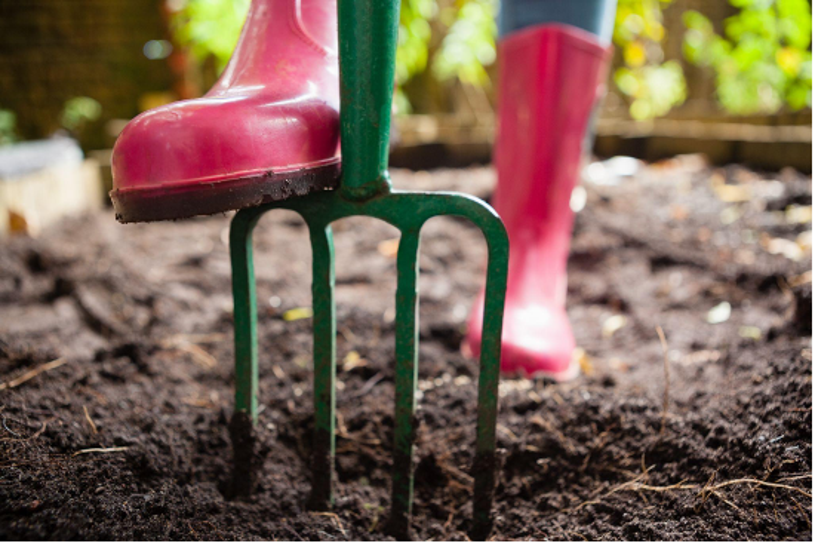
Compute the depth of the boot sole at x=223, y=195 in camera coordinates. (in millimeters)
roughly 503 millimetres
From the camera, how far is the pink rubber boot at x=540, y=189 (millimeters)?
roughly 811 millimetres
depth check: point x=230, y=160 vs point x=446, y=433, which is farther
point x=446, y=433
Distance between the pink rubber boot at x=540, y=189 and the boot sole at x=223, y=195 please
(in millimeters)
roughly 407 millimetres
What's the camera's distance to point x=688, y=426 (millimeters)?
roughly 612 millimetres
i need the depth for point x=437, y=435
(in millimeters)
roughly 672 millimetres
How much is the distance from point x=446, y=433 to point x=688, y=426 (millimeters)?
roughly 201 millimetres
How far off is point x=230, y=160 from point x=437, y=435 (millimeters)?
roughly 309 millimetres
